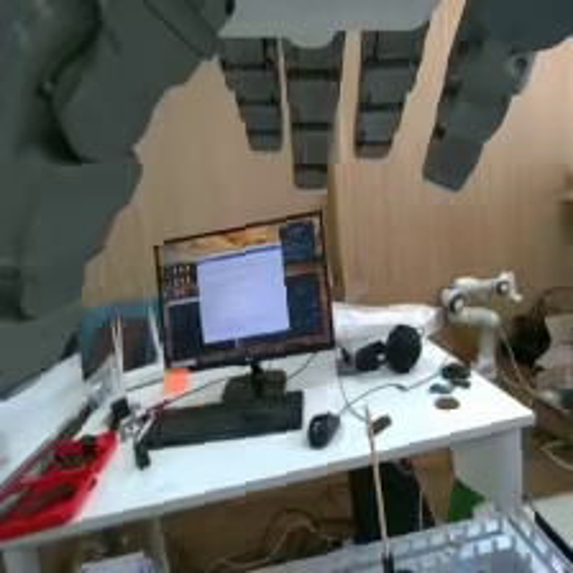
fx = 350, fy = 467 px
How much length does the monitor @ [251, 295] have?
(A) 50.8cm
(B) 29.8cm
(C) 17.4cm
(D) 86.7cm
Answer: A
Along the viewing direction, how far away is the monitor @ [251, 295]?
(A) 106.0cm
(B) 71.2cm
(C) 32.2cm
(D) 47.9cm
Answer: A
